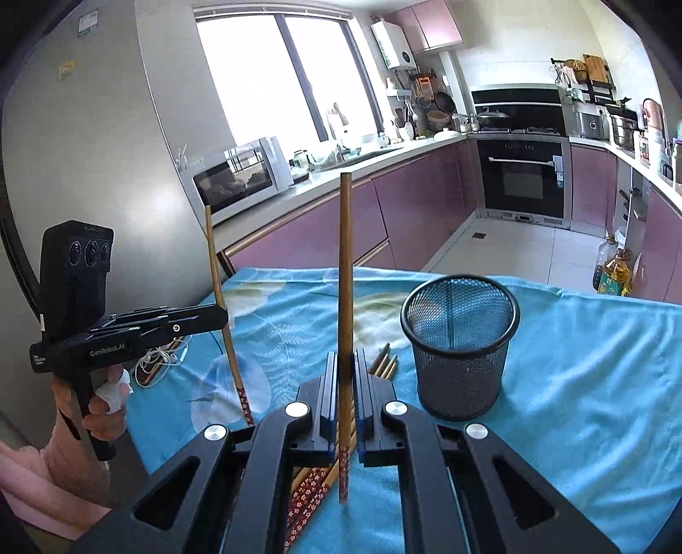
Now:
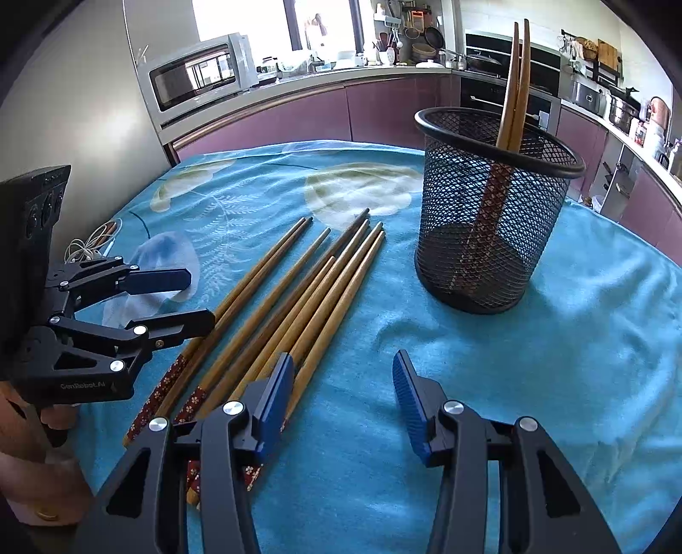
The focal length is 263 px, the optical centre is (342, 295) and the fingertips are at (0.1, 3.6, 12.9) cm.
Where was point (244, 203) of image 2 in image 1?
[297, 333]
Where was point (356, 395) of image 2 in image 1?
[372, 473]
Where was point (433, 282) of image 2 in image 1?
[426, 404]
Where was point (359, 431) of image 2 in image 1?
[372, 494]
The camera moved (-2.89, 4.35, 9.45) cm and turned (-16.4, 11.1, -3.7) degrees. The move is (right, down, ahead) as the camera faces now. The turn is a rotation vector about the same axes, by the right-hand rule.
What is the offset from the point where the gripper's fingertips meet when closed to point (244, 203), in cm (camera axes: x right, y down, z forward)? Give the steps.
Match in image 1: (297, 333)
Lens distortion: too large to triangulate
Depth ≈ 25.8 cm
Right of the camera ≈ -10.7 cm
Down from the camera ≈ -10.0 cm
From the fingertips = (right, down, depth) - fingertips = (-10.7, -10.0, 25.8) - (0.1, 3.6, 12.9) = (-10.8, -13.6, 12.9) cm
Is that point where the fingertips would close? no
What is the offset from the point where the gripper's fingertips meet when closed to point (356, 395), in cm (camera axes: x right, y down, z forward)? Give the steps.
Match in image 1: (372, 473)
Lens distortion: too large to triangulate
Depth ≈ 12.3 cm
Right of the camera ≈ 0.7 cm
Down from the camera ≈ 5.0 cm
From the fingertips = (right, down, depth) - fingertips = (0.7, 5.0, 12.3) - (0.1, 3.6, 12.9) = (0.6, 1.4, -0.6) cm
Is that point where the fingertips would close? maybe
